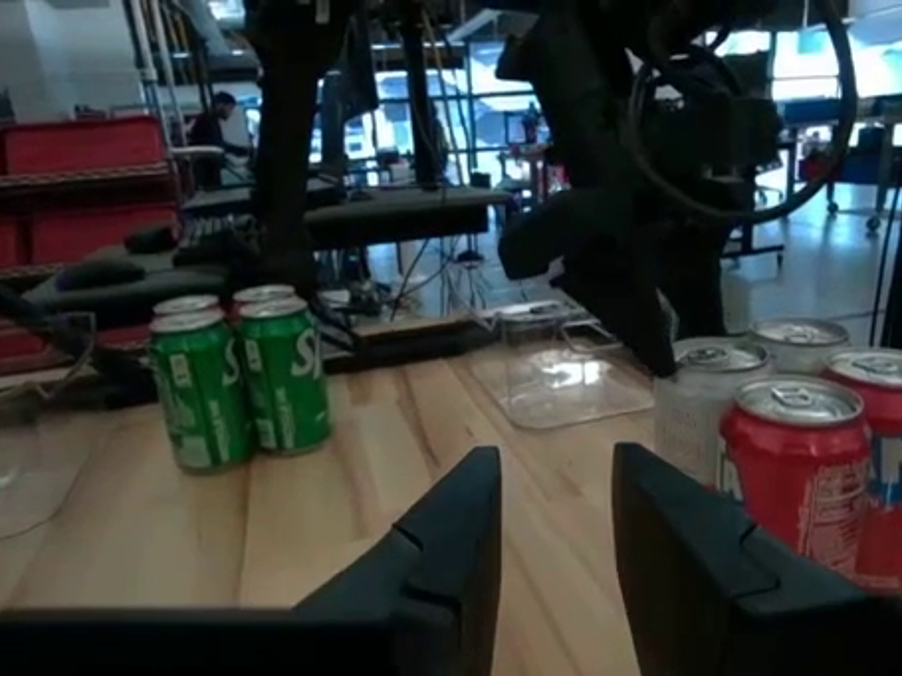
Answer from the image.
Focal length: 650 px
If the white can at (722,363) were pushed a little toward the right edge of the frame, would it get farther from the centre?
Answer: yes
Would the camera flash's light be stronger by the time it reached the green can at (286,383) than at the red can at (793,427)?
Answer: no
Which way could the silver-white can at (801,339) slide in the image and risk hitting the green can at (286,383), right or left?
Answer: left
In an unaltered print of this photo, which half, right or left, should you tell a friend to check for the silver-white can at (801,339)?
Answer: right
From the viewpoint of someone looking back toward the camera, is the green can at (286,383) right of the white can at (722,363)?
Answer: yes
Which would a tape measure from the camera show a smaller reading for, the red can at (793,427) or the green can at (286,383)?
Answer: the red can
